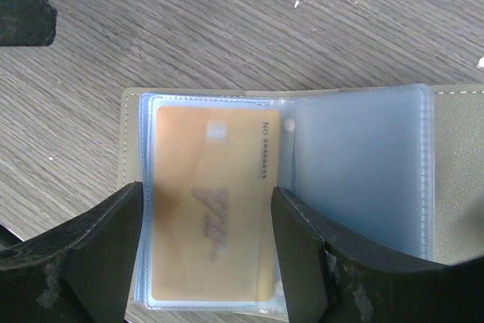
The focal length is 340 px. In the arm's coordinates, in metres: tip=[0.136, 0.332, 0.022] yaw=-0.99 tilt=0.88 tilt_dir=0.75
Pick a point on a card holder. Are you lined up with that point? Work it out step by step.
Card holder: at (338, 147)
Going straight down, the gripper lands at: (204, 194)
Offset right in the picture ≈ 0.052 m
Offset up in the picture ≈ 0.021 m
Picture right, in the arm's axes = (cos(yaw), sin(yaw)) = (cos(-0.99), sin(-0.99)) = (0.549, -0.836)
Picture up, in the arm's axes = (-sin(yaw), cos(yaw)) = (0.836, 0.549)
Move = offset right * picture right + offset up * picture up = 0.052 * (0.549, -0.836) + 0.021 * (0.836, 0.549) = (0.046, -0.032) m
Target = tip + move = (0.136, 0.332) + (0.046, -0.032) = (0.182, 0.300) m
Distance to move = sqrt(0.046^2 + (-0.032)^2) = 0.056 m
Lined up (within 0.02 m)? 0.056 >= 0.02, so no
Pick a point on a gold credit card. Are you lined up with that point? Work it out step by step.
Gold credit card: at (217, 143)
Going straight down, the gripper lands at: (204, 194)
Offset right in the picture ≈ 0.006 m
Offset up in the picture ≈ 0.022 m
Picture right, in the arm's axes = (cos(yaw), sin(yaw)) = (cos(-0.99), sin(-0.99)) = (0.549, -0.836)
Picture up, in the arm's axes = (-sin(yaw), cos(yaw)) = (0.836, 0.549)
Move = offset right * picture right + offset up * picture up = 0.006 * (0.549, -0.836) + 0.022 * (0.836, 0.549) = (0.022, 0.007) m
Target = tip + move = (0.136, 0.332) + (0.022, 0.007) = (0.158, 0.339) m
Distance to move = sqrt(0.022^2 + 0.007^2) = 0.023 m
Lined up (within 0.02 m)? 0.023 >= 0.02, so no
